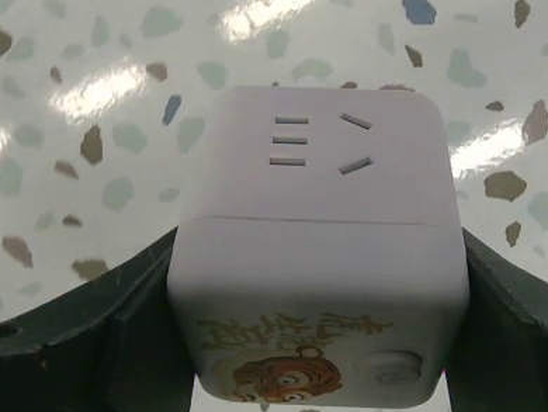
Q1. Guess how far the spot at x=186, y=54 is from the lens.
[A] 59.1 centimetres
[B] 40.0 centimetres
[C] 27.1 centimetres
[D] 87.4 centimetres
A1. C

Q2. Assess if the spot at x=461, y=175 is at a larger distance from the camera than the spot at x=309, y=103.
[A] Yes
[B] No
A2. A

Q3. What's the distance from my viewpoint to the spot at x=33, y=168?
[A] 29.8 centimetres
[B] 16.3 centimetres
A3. A

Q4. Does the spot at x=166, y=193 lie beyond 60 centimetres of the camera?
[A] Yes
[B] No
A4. B

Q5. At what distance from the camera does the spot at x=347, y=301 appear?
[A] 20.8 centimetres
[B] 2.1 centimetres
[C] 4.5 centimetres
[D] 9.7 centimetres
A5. D

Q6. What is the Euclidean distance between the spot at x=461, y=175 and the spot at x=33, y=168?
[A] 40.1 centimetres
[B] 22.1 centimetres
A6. B

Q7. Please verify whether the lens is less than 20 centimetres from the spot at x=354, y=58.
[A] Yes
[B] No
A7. B

